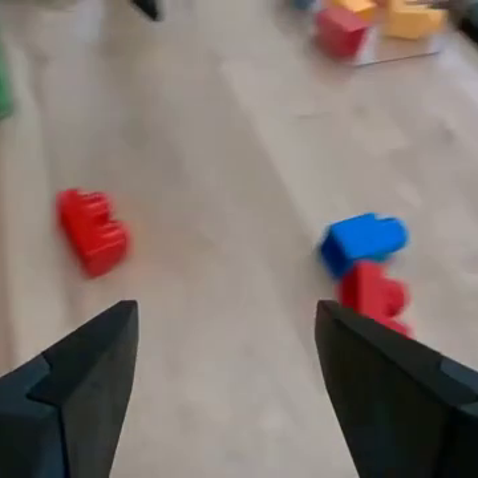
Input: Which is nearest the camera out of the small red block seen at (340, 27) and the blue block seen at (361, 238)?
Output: blue block
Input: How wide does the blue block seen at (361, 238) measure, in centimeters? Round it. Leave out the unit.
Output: 3
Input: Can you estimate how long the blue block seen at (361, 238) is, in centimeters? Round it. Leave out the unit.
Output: 6
